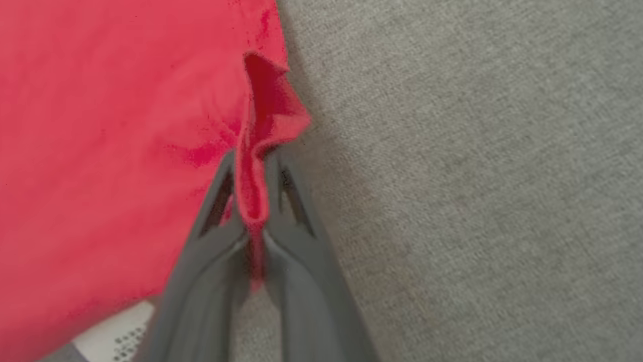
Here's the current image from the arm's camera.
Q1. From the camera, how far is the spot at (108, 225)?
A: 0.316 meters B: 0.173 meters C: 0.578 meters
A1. B

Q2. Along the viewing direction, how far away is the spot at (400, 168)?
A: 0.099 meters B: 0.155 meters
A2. B

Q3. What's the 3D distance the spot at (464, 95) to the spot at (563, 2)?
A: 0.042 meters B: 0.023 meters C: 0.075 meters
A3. A

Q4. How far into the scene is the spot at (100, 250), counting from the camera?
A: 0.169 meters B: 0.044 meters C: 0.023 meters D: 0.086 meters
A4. A

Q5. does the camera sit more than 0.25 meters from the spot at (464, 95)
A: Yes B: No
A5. B

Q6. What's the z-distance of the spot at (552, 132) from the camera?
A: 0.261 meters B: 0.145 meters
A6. B

